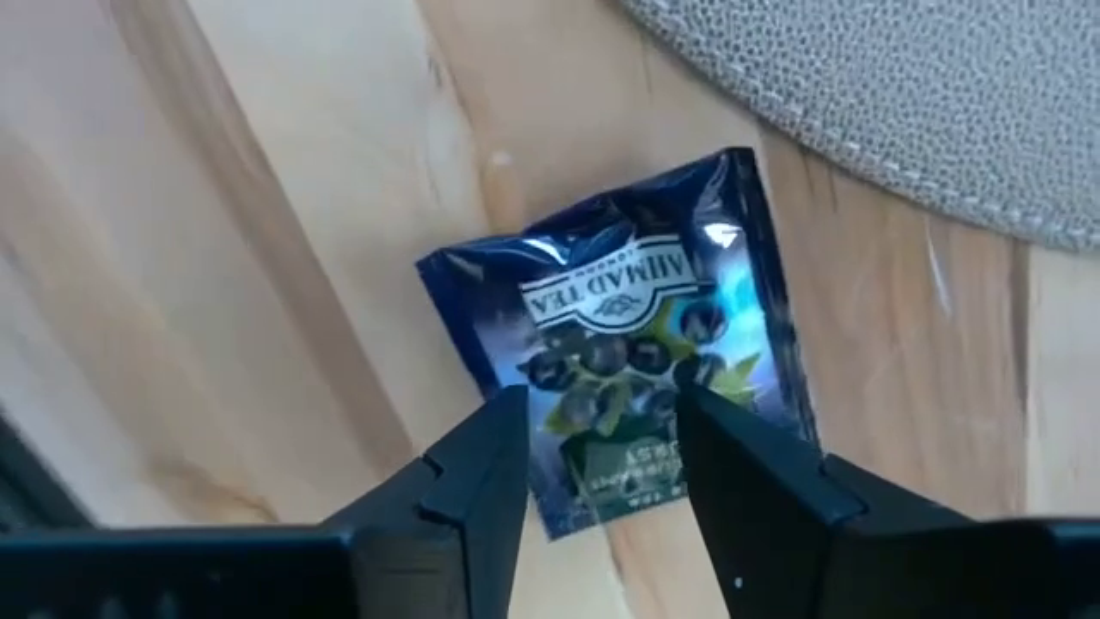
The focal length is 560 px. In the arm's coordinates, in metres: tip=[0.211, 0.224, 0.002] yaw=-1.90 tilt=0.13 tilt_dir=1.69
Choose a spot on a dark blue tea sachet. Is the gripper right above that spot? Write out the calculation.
Dark blue tea sachet: at (619, 387)
Where the gripper would land: (614, 400)
Offset right in the image ≈ 0.001 m
Offset up in the image ≈ 0.003 m
Image right, in the arm's axes = (cos(yaw), sin(yaw)) = (cos(-1.90), sin(-1.90)) = (-0.323, -0.946)
Image up, in the arm's axes = (-sin(yaw), cos(yaw)) = (0.946, -0.323)
Move = offset right × image right + offset up × image up = 0.001 × (-0.323, -0.946) + 0.003 × (0.946, -0.323) = (0.003, -0.002) m
New position = tip + move = (0.211, 0.224) + (0.003, -0.002) = (0.214, 0.222) m
Length of the move = √(0.003² + (-0.002)²) = 0.004 m
Lined up (within 0.02 m)? 0.004 < 0.02, so yes
